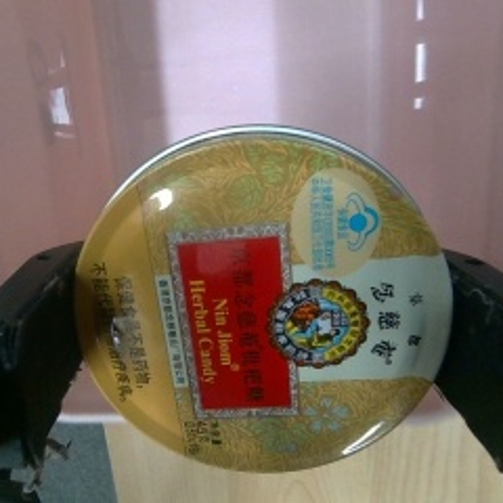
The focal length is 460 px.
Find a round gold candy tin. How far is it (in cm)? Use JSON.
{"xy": [265, 290], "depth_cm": 8.0}
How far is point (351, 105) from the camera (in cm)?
23.1
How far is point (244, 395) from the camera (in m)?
0.087
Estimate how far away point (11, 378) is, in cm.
6.7
